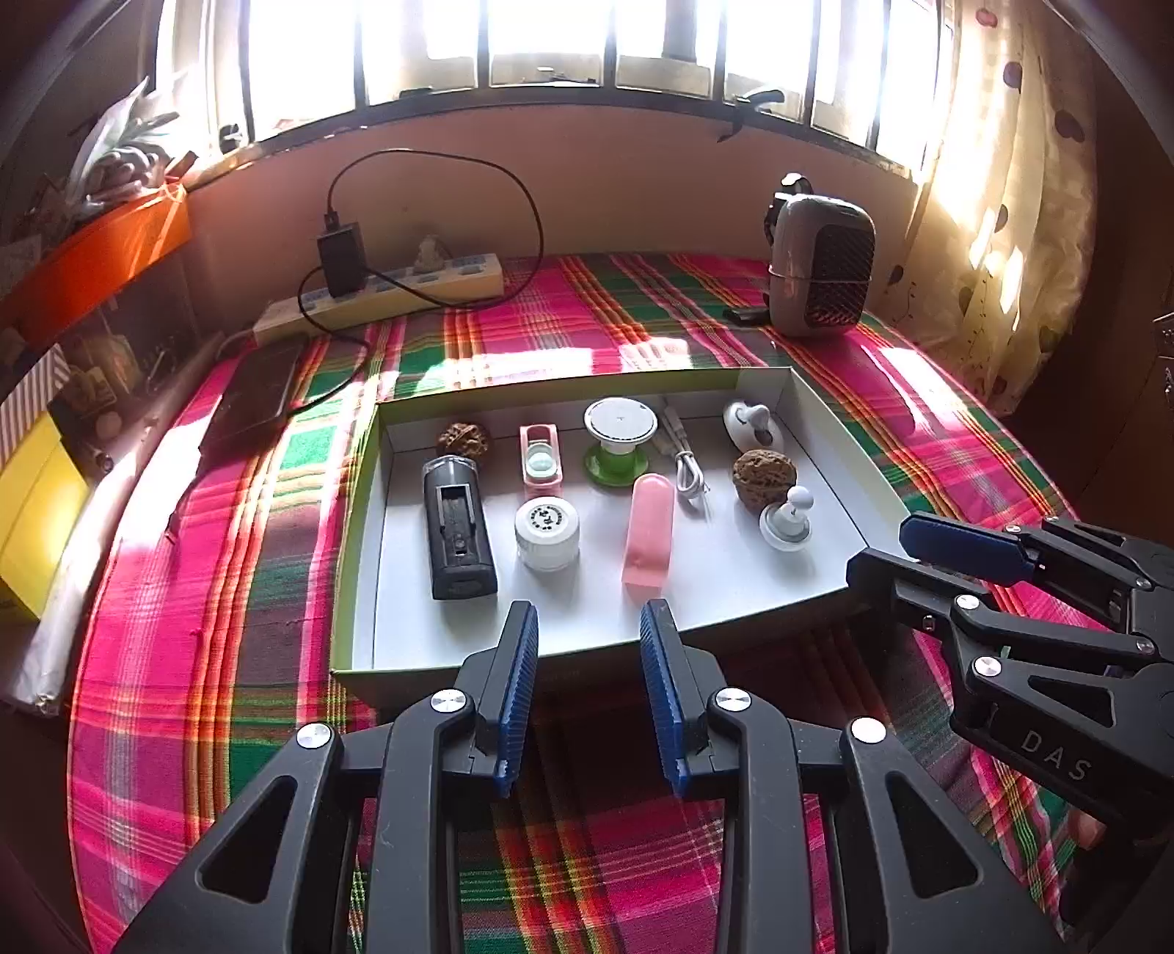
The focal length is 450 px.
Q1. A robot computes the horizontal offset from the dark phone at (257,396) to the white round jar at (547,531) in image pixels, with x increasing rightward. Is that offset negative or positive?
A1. positive

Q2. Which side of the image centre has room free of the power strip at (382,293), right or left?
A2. right

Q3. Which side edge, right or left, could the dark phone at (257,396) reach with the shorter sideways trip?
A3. left

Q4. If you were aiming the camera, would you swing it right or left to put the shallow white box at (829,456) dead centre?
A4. right

